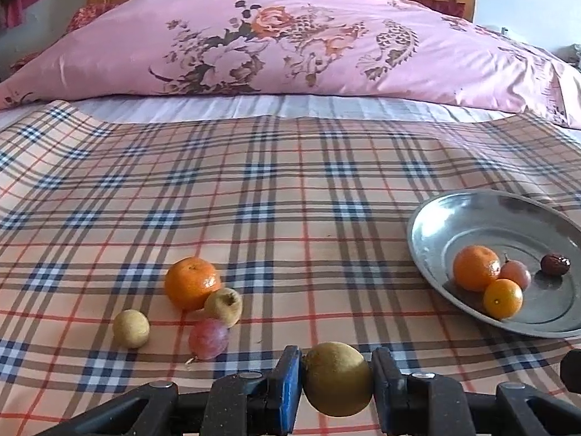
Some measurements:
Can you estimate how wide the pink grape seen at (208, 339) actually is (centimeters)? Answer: Around 2.6 cm, I'd say.
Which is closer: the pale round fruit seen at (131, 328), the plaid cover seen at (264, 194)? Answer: The pale round fruit is nearer.
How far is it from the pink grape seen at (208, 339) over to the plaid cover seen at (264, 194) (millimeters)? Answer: It comes to 225 mm.
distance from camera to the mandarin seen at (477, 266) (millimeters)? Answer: Estimated at 330 mm.
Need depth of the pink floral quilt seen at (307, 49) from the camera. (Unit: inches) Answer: The camera is 31.2 in from the pink floral quilt seen at (307, 49).
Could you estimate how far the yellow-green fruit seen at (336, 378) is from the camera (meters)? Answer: About 0.131 m.
